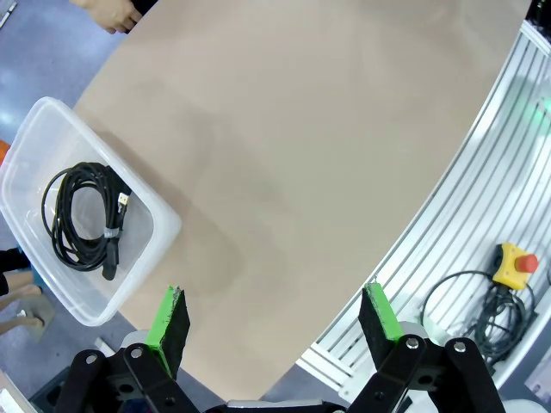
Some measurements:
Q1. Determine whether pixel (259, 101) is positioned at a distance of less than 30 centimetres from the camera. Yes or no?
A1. No.

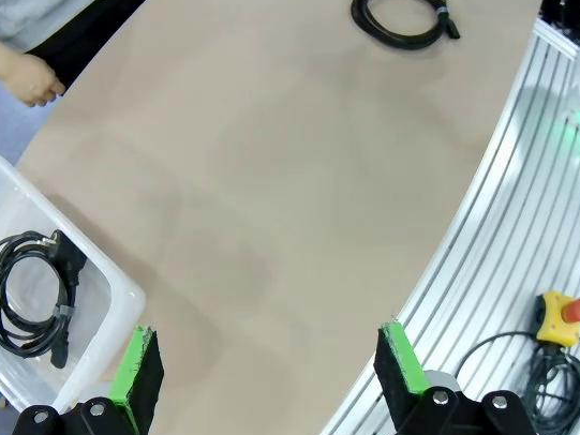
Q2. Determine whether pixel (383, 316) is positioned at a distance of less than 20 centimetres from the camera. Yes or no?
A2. No.

